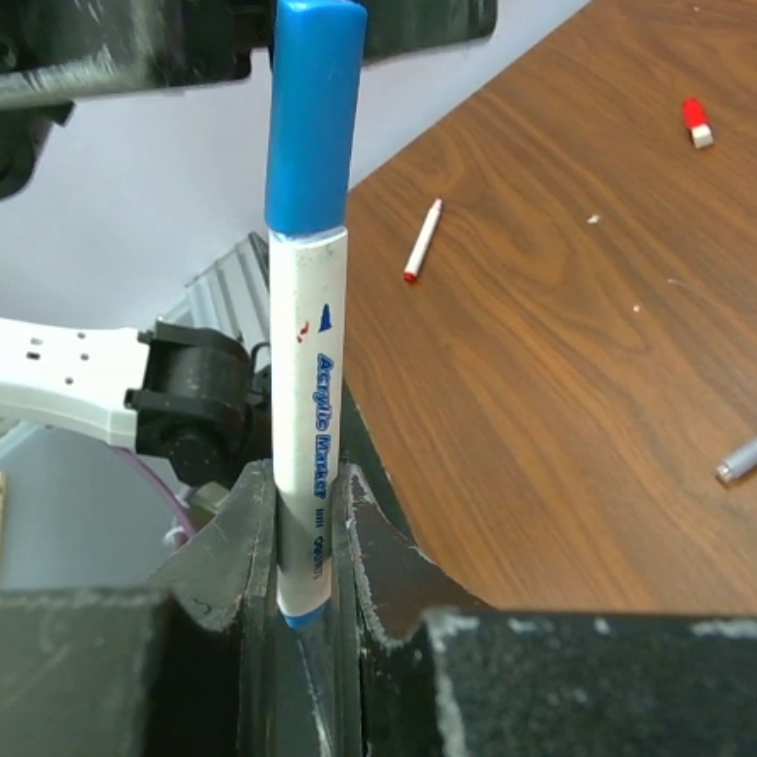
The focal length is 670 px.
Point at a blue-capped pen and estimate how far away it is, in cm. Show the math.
Pixel: (311, 369)
Opposite edges: (271, 310), (344, 314)
Span in the image = sqrt((344 - 271)**2 + (314 - 310)**2) = 73 px
True span ~ 1.2 cm
Distance = focal length * true span / span in the image = 670 * 1.2 / 73 = 11.0 cm
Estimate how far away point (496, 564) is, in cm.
39.2
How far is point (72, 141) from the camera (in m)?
0.595
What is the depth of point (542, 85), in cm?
57.2
